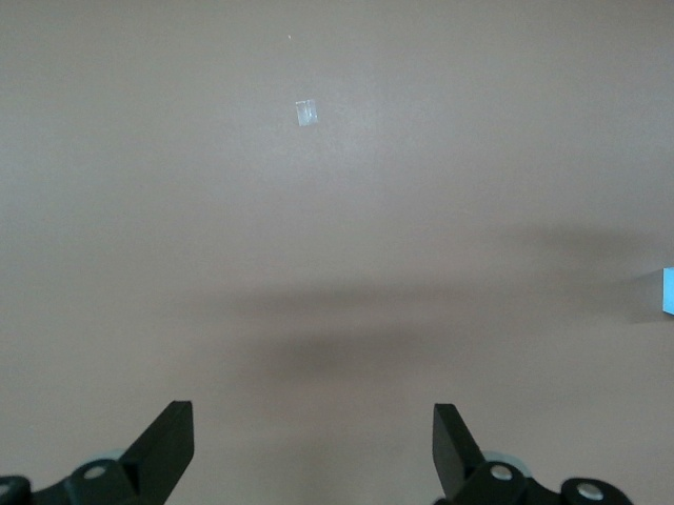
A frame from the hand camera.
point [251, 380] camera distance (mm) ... 569
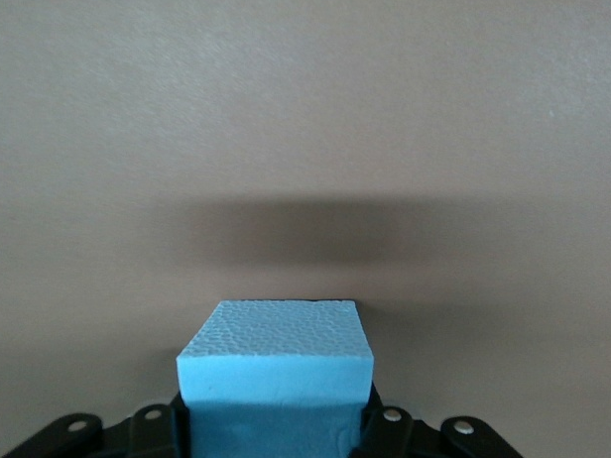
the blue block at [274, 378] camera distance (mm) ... 111
